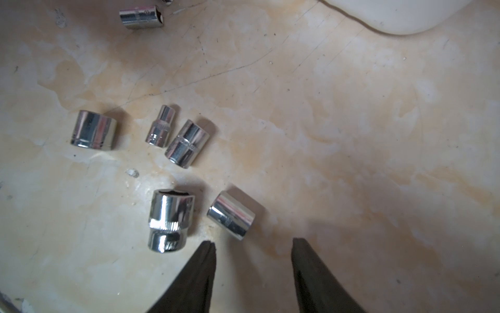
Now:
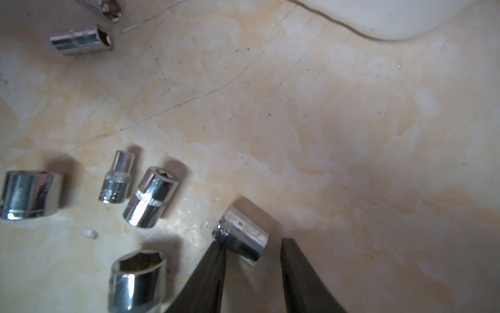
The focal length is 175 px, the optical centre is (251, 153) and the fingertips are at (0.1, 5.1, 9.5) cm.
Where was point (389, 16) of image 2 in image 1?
[396, 12]
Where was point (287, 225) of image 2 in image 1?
[296, 183]
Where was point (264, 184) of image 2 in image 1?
[279, 147]
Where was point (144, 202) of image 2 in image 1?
[184, 144]
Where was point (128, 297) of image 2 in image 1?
[165, 213]
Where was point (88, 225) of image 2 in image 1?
[131, 165]
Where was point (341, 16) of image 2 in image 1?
[355, 11]
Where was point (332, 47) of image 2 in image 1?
[346, 38]
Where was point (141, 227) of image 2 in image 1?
[178, 166]
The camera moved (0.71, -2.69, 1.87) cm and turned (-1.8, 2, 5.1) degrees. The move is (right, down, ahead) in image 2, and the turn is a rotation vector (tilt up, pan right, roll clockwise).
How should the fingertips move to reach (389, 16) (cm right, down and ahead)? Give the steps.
Match in image 1: (396, 12)
Lens distortion: small, but non-square pixels can throw off triangulation
Estimated depth ~ 9.4 cm
Right of the camera ~ 7.5 cm
Down from the camera ~ -6.9 cm
From the fingertips = (right, down, depth) - fingertips = (7.5, -6.9, 9.4) - (0.1, 5.1, 9.5) = (7.4, -12.0, -0.1) cm
Between the fingers? no
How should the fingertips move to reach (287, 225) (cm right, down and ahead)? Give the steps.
Match in image 1: (296, 183)
Lens distortion: small
Corrected for the turn = (296, 183) rotated by (1.8, -2, -5.1) degrees = (292, 173)
Disparity in y = 173 - 225 = -52 px
Pixels from centre = 173 - 153 = 20 px
Depth = (focal length * move down - pixels from centre * move ahead) / disparity = (175 * (-2.69) - 20 * 1.87) / (-52) = (-470.75 - 37.4) / (-52) = -508.15 / (-52) = 9.8 cm
Right of the camera ~ 2.0 cm
Down from the camera ~ 3.7 cm
From the fingertips = (right, down, depth) - fingertips = (2.0, 3.7, 9.8) - (0.1, 5.1, 9.5) = (1.9, -1.4, 0.3) cm
Between the fingers? maybe
